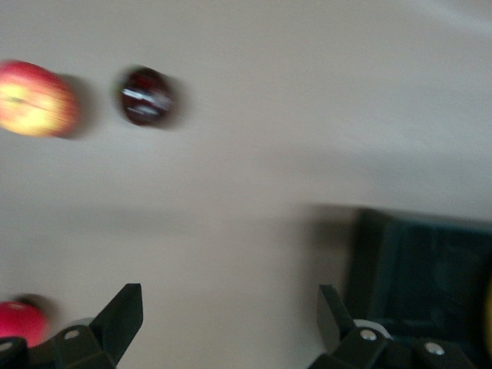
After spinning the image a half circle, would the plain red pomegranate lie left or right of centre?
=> Right.
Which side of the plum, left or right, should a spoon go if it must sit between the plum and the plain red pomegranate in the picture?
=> Left.
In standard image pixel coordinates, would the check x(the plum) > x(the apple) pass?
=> Yes.
